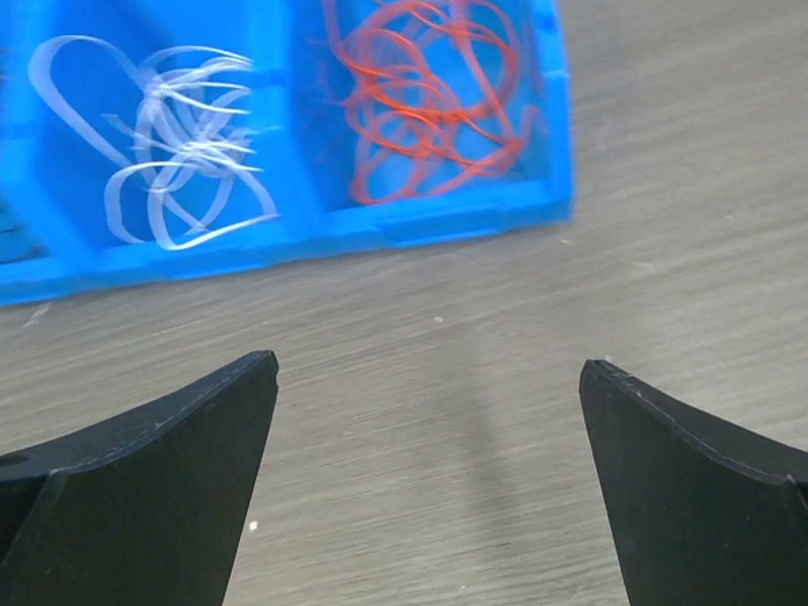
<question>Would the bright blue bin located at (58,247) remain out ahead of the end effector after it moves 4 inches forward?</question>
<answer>yep</answer>
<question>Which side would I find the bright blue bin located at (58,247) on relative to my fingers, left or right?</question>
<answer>Left, no doubt.</answer>
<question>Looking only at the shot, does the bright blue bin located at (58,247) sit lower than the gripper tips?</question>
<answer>Nope.</answer>
